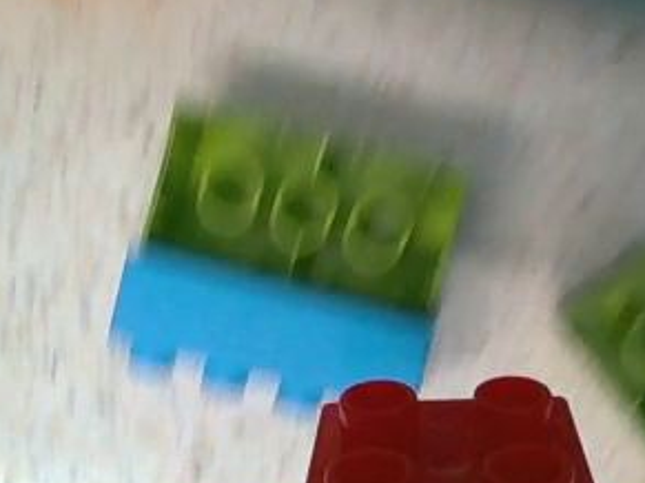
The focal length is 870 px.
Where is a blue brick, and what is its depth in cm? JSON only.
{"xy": [182, 302], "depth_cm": 17.2}
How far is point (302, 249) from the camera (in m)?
0.181
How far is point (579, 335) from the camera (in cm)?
18.4
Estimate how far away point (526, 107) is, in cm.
20.1
